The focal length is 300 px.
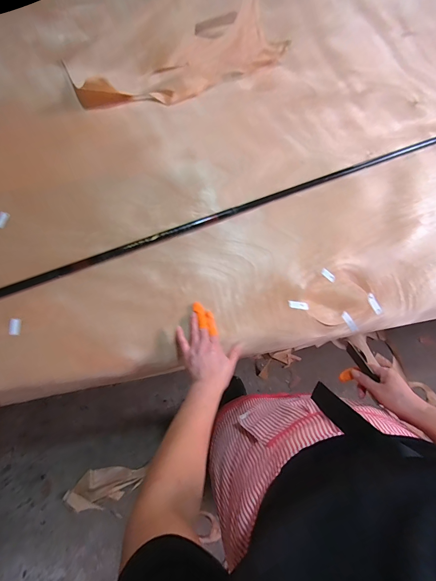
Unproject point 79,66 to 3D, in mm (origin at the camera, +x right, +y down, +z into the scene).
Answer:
(-346, -559, 708)

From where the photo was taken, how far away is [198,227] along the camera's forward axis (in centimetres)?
62.8

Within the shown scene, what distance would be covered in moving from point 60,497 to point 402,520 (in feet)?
4.22

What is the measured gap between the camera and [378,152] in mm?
714

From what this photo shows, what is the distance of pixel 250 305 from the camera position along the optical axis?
2.030ft

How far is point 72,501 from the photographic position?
1.12m

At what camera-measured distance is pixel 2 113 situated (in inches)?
26.11

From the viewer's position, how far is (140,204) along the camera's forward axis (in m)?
0.64

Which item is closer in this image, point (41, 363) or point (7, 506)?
point (41, 363)

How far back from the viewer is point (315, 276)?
2.100ft

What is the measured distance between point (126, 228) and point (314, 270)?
41.1cm

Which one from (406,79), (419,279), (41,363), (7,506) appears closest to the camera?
(41,363)

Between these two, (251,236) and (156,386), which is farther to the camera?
(156,386)

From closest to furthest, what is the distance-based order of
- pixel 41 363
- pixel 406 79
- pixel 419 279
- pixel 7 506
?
pixel 41 363 < pixel 419 279 < pixel 406 79 < pixel 7 506

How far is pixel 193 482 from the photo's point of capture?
0.37 meters

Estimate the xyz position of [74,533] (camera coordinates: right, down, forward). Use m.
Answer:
(-0.539, 0.909, 1.131)

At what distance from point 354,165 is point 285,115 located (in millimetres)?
208

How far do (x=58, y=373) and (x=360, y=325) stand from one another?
634mm

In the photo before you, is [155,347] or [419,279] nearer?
[155,347]

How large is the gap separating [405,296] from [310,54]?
0.67 m

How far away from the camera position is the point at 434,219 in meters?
0.68

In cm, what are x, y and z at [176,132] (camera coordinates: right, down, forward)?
(-10.2, -38.4, 70.4)

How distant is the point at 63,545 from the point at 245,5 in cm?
184.3
